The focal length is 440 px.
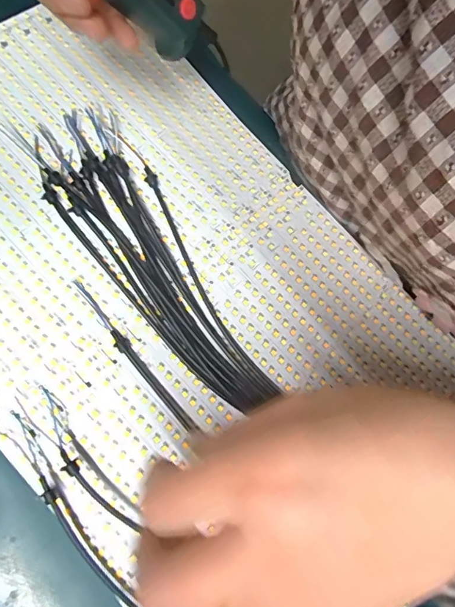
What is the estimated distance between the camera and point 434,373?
0.936ft

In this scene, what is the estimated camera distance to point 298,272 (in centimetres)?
28.6

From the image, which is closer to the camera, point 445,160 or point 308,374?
point 445,160

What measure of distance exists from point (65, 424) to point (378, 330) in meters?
0.19

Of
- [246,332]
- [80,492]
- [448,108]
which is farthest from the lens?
[246,332]

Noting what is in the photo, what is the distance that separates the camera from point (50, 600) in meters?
0.25

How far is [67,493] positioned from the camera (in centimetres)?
24.0

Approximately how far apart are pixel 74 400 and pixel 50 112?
183 mm

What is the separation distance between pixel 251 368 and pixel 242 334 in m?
0.02

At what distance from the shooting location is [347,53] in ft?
0.61

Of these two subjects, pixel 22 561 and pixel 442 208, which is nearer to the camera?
pixel 442 208

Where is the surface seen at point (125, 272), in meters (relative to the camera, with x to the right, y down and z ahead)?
(-0.061, -0.021, 0.266)

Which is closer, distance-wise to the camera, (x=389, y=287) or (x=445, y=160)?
(x=445, y=160)

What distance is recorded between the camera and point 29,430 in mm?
241

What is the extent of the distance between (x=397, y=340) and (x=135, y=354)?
0.538 ft

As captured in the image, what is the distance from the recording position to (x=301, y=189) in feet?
0.98

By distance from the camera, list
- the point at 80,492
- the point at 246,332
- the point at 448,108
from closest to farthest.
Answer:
1. the point at 448,108
2. the point at 80,492
3. the point at 246,332

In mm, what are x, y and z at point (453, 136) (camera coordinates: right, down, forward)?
(87, -65, 164)

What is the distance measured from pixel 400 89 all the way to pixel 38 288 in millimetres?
213

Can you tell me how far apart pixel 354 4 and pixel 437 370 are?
0.21 meters

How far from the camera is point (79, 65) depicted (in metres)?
0.29

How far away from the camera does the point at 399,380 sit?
28.0cm

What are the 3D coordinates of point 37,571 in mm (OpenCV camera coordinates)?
(-102, 142, 254)
